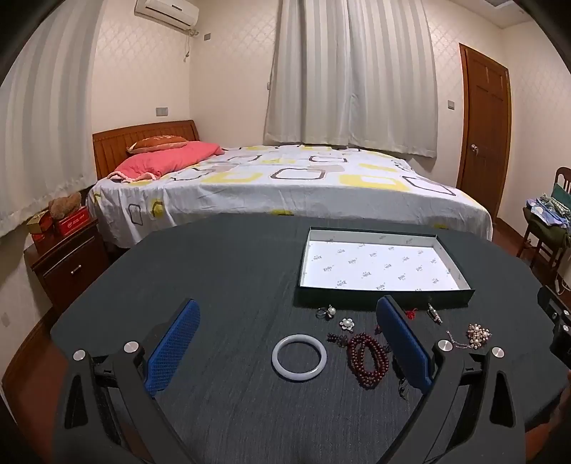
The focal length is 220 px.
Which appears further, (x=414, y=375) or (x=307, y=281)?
(x=307, y=281)

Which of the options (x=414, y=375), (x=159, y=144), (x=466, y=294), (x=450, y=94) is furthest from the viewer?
(x=450, y=94)

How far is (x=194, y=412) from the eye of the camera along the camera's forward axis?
176 mm

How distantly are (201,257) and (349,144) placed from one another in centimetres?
182.4

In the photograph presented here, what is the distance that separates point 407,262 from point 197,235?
0.540m

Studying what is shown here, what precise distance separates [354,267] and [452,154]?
7.258ft

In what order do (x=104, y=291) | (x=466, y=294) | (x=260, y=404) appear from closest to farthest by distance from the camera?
1. (x=260, y=404)
2. (x=466, y=294)
3. (x=104, y=291)

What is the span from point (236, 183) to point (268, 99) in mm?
1538

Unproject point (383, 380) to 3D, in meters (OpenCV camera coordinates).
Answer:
(0.119, 0.176, 0.212)

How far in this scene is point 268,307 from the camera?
1.118 feet

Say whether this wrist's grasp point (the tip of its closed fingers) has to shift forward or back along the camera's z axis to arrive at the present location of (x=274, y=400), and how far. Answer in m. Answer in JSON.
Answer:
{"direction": "forward", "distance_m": 0.070}

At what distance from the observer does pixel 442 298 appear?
0.299m

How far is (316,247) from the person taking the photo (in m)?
0.493

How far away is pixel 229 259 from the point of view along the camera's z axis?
0.468 meters

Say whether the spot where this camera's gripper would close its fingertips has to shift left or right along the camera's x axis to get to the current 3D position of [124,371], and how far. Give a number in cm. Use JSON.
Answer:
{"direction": "left", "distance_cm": 5.7}

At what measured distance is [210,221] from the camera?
2.206 ft

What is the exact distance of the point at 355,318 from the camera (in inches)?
12.23

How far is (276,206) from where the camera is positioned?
0.743 m

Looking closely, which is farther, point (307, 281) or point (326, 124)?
point (326, 124)

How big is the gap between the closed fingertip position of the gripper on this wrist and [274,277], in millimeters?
284

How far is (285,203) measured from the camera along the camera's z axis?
73.6 centimetres

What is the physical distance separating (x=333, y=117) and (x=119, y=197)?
1.786 metres

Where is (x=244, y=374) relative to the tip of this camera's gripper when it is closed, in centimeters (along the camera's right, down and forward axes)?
(-5.4, 13.4, 10.1)

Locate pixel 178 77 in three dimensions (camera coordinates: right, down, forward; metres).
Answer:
(-1.138, -1.678, 1.595)

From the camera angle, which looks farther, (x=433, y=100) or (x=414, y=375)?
(x=433, y=100)

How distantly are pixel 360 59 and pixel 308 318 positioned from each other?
83.90 inches

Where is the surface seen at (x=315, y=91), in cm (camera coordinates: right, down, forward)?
(24.5, -131.9, 163.0)
